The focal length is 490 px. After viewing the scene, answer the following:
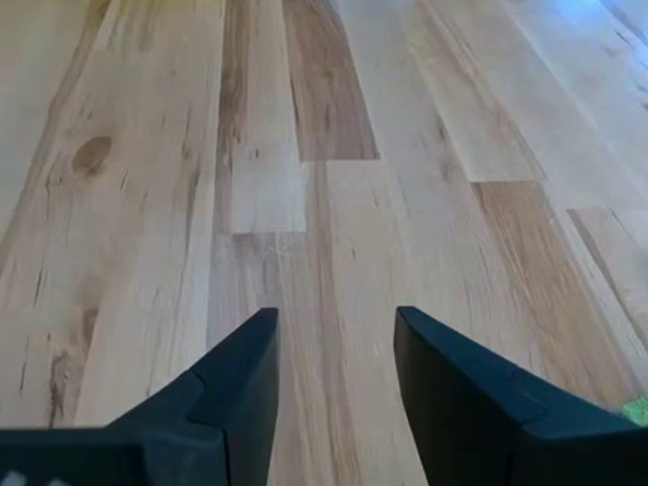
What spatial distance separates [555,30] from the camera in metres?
0.375

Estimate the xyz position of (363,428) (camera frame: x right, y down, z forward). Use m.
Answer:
(0.013, 0.064, 0.169)

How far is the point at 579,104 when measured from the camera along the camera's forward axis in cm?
31.2

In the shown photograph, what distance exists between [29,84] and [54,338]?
183 mm

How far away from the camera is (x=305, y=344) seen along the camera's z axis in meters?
0.188

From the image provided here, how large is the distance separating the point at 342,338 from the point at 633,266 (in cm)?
14.0

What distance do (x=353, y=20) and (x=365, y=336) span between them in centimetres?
26.4

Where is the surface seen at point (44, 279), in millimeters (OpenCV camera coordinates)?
(-117, 15, 195)

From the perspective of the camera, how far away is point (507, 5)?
398 mm

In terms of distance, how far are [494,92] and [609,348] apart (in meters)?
0.178

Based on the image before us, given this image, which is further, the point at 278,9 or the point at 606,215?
the point at 278,9

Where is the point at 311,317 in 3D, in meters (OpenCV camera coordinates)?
(-0.006, 0.030, 0.196)

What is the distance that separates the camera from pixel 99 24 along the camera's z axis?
1.086ft

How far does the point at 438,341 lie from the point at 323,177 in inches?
6.75

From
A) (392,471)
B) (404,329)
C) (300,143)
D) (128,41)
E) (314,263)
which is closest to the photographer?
(404,329)

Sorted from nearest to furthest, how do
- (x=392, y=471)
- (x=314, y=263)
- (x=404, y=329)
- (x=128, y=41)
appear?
(x=404, y=329), (x=392, y=471), (x=314, y=263), (x=128, y=41)

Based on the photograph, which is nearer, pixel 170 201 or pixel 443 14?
pixel 170 201

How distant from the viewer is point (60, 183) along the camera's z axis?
0.231 m

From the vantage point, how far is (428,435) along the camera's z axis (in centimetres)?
8.7

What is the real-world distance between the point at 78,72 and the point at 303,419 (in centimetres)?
25.3

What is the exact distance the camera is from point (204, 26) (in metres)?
0.340

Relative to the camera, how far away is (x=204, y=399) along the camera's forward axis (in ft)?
0.210

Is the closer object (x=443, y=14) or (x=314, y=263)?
(x=314, y=263)
